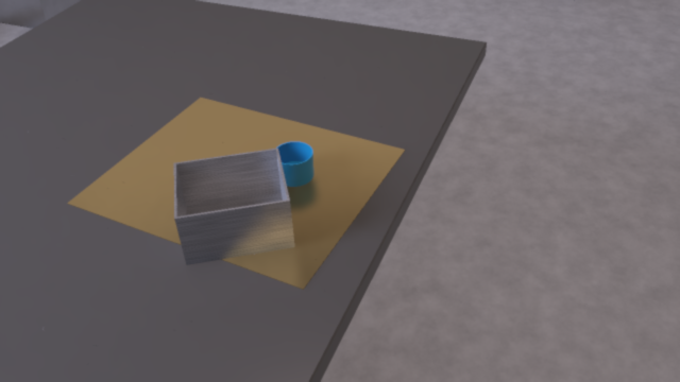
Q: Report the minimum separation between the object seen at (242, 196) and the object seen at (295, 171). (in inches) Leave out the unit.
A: 0.5
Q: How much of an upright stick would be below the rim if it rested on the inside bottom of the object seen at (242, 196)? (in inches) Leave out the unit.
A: 2.8
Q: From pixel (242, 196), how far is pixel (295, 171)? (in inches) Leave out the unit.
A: 3.0
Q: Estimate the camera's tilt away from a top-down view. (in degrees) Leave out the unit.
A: 51
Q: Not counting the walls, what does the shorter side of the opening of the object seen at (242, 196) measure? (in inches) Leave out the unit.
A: 4.0
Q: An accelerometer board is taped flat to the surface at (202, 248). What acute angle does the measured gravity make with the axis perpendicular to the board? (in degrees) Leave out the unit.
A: 90
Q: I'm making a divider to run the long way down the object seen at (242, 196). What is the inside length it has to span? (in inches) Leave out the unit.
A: 4.9
